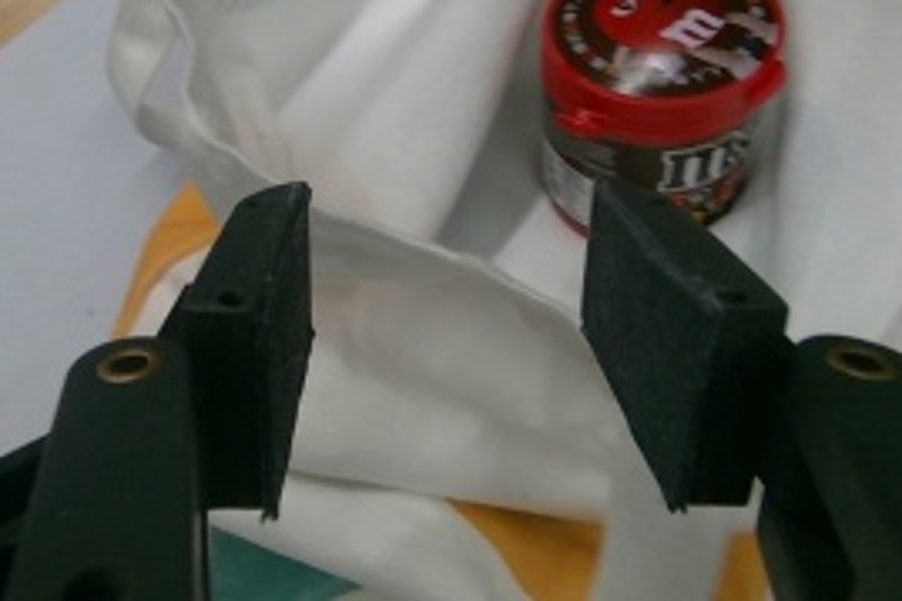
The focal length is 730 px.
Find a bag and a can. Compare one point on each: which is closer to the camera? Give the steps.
Bag: pixel (323, 62), depth ~ 26.2 cm
Can: pixel (665, 18), depth ~ 19.7 cm
Comparison: 19.7 < 26.2
Answer: can
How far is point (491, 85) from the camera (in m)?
0.22
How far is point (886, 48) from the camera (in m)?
0.22
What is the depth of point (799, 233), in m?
0.20
